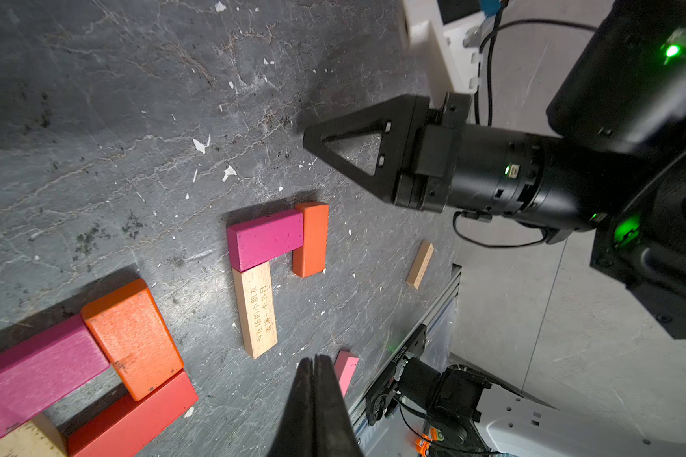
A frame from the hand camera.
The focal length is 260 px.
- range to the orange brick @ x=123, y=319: 0.14 m
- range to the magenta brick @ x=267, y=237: 0.19 m
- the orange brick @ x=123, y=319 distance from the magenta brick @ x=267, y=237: 0.09 m
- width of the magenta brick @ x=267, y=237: 0.03 m
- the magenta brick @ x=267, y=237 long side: 0.06 m
